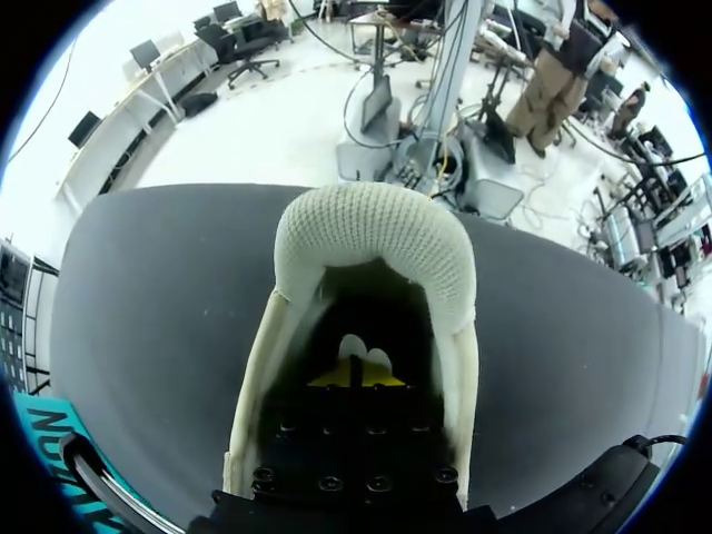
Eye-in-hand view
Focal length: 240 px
How much distance separates the camera from pixel (226, 102)? Answer in a sentence.
That's 157 centimeters.
200 centimeters: is pixel (467, 155) farther than that from the camera? Answer yes or no.
No
depth from camera for the sneaker at (373, 238)
Tell me briefly.
Around 6 centimeters.
